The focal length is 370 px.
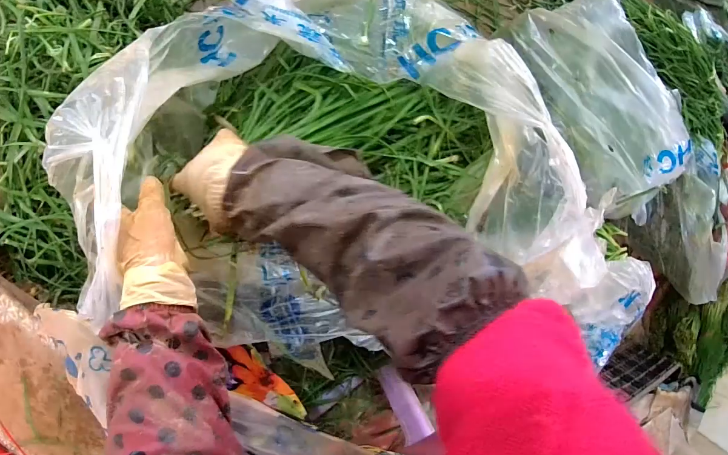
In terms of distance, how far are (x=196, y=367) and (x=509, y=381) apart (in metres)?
0.197

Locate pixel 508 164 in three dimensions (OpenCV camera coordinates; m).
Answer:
(0.203, -0.085, 0.482)

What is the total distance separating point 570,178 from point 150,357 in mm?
444

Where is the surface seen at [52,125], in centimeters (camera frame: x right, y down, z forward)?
(-23.9, -8.6, 20.8)

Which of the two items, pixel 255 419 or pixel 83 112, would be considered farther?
pixel 255 419

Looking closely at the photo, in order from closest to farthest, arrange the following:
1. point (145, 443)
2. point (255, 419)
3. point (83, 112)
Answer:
point (145, 443) < point (83, 112) < point (255, 419)

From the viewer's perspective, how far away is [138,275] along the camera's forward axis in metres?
0.233

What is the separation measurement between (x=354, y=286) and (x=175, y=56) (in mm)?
335

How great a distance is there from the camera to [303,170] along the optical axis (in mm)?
303

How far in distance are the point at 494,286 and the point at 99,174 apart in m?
0.277

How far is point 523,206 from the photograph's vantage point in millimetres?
462

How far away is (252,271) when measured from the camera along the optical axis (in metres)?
0.410

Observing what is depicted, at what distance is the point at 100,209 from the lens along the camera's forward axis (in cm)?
21.5

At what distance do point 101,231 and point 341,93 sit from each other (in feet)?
1.110

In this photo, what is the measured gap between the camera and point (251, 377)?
389 millimetres

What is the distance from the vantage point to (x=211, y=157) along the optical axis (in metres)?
0.360

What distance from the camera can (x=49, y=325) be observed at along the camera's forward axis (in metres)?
0.276

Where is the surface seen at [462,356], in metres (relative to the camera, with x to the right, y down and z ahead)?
(0.061, 0.073, 0.204)

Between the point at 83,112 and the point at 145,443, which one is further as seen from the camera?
the point at 83,112

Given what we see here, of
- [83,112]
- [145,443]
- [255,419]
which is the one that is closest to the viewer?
[145,443]

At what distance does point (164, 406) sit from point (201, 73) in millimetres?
356

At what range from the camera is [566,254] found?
0.469 meters
